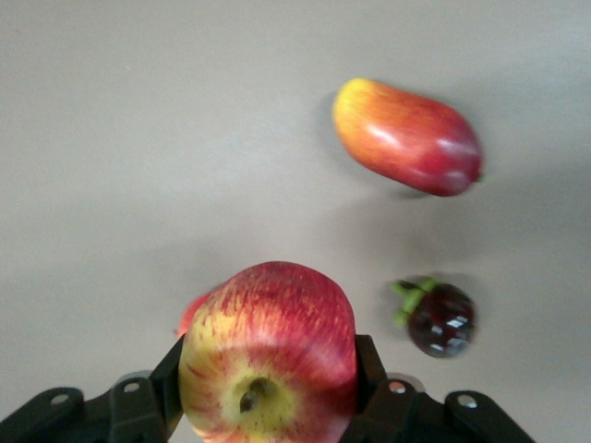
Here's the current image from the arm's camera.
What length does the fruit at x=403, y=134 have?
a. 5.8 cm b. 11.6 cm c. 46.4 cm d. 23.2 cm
b
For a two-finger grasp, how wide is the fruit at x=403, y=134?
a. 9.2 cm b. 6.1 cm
b
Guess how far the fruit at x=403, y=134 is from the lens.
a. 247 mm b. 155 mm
a
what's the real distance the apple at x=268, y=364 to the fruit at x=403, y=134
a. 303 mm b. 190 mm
b
